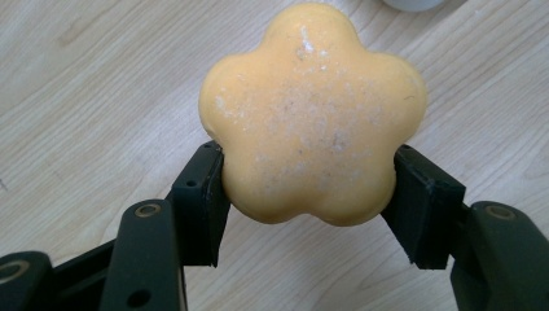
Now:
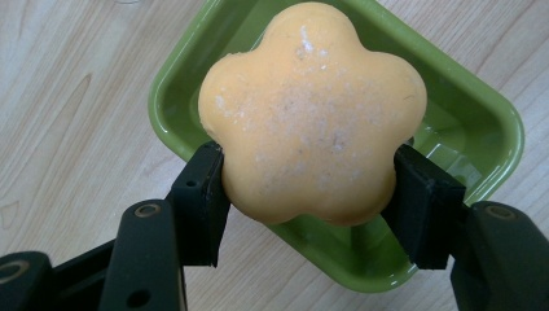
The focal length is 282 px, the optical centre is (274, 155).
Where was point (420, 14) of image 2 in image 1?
out of view
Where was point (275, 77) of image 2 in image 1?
moved
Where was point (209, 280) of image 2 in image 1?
[246, 23]
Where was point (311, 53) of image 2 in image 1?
moved
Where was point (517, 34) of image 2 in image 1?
out of view
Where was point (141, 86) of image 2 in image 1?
out of view
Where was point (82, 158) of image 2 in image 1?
out of view
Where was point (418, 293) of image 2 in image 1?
[453, 66]
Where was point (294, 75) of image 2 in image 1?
moved
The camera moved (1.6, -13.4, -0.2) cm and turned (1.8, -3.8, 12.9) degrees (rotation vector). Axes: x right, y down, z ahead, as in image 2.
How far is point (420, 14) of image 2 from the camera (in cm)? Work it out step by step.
Same point in image 1: out of view, so can't triangulate
Depth by eye ≈ 13.4 cm
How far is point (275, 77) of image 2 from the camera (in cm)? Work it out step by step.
Same point in image 1: it moved, so can't triangulate
Depth by eye ≈ 7.5 cm
